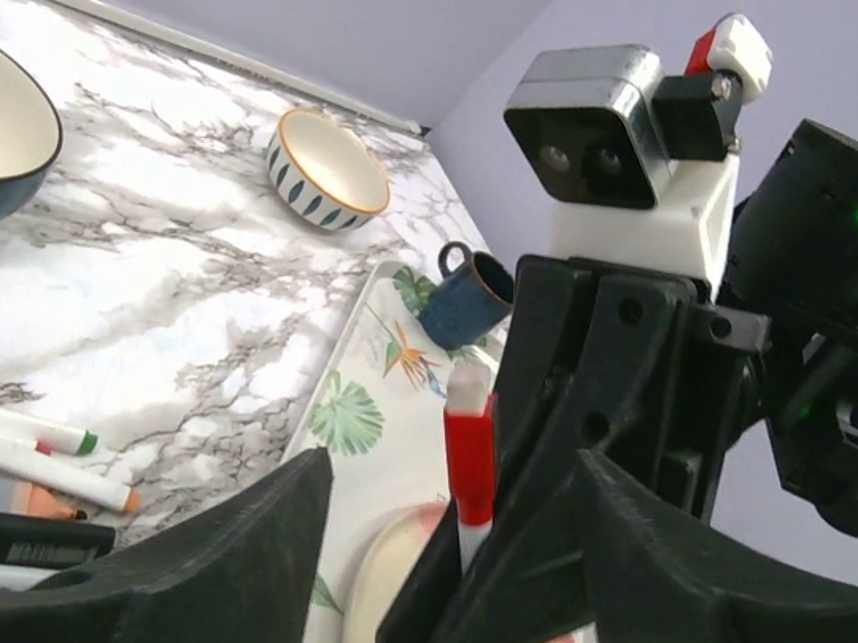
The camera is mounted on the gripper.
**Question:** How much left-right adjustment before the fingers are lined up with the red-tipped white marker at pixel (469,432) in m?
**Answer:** Roughly 0.004 m right for the red-tipped white marker at pixel (469,432).

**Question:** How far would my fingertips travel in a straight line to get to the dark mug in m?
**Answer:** approx 0.408 m

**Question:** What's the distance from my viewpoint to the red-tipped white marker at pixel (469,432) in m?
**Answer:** 0.134 m or so.

